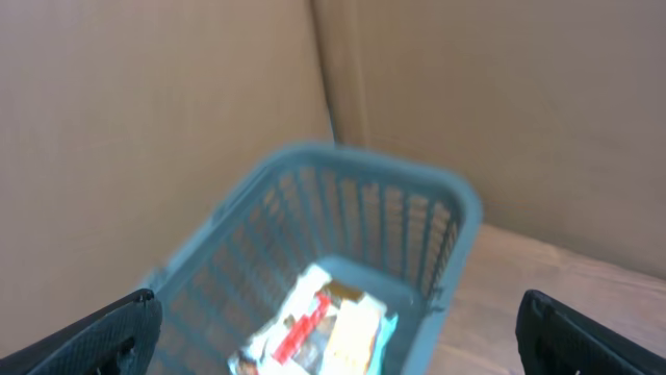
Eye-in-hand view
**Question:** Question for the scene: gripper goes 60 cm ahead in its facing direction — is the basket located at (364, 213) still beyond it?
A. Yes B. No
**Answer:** B. No

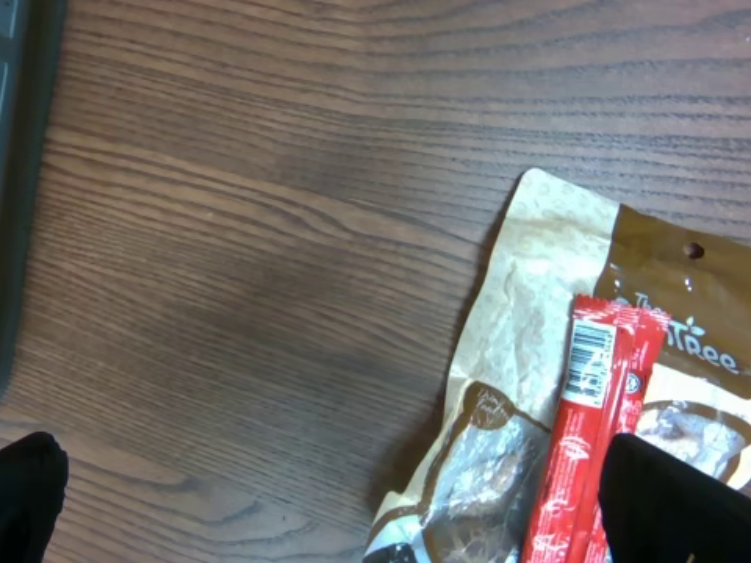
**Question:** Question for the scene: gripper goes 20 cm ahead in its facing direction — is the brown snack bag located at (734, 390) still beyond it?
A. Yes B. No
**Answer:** B. No

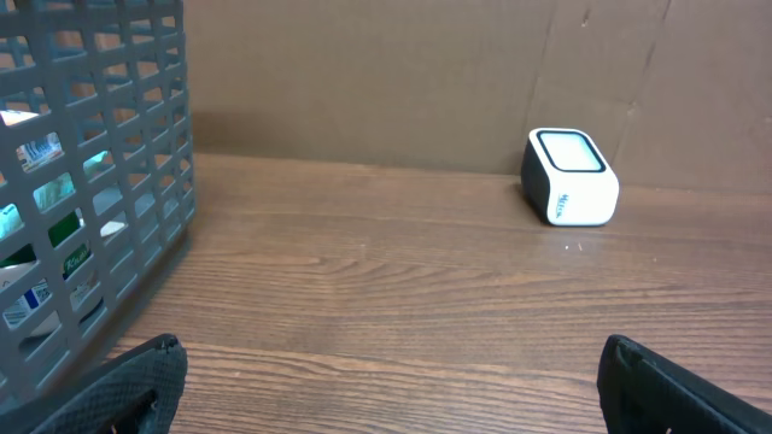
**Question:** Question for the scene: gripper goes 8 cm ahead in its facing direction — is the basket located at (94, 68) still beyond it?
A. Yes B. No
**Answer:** A. Yes

